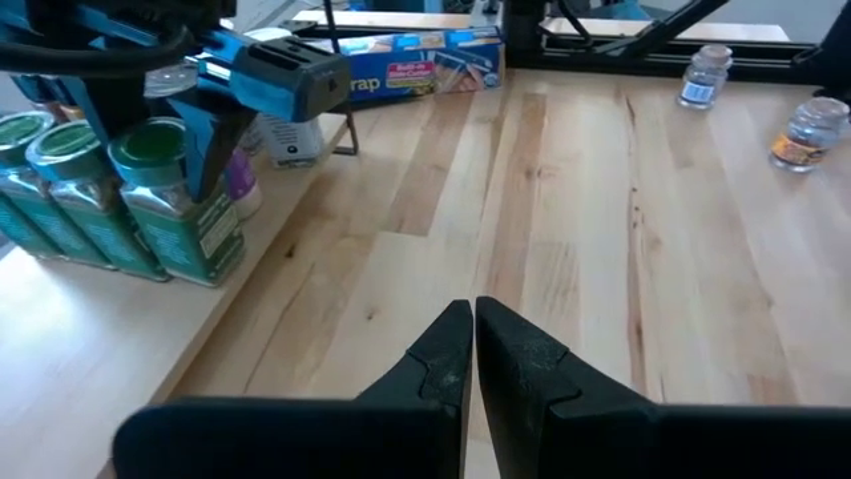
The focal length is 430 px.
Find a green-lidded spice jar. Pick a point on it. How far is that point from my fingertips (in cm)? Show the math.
Where the fingertips would meet: pixel (468, 318), depth ≈ 11.0 cm
Green-lidded spice jar: pixel (190, 230), depth ≈ 25.0 cm
Ahead = object depth - fingertip depth = 25.0 - 11.0 = 14.0 cm
Right of the fingertips ≈ -14.9 cm
Down from the fingertips ≈ -2.6 cm
Distance = √(ahead² + right² + down²) = √(14.0² + (-14.9)² + (-2.6)²) = 20.6 cm
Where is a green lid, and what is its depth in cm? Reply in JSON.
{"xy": [146, 152], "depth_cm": 22.5}
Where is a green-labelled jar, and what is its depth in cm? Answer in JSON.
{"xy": [24, 186], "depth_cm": 25.4}
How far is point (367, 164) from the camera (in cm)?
45.9
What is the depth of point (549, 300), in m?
0.33
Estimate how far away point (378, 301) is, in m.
0.34
